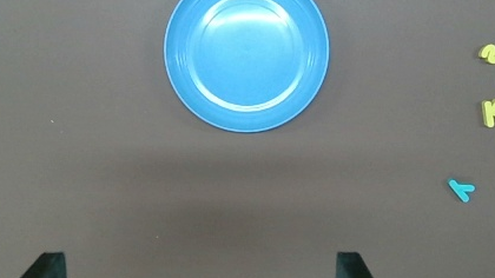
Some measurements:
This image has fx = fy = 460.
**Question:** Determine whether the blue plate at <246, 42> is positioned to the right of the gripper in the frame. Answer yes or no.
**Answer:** yes

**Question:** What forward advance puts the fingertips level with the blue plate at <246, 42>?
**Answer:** 0.406 m from the fingertips.

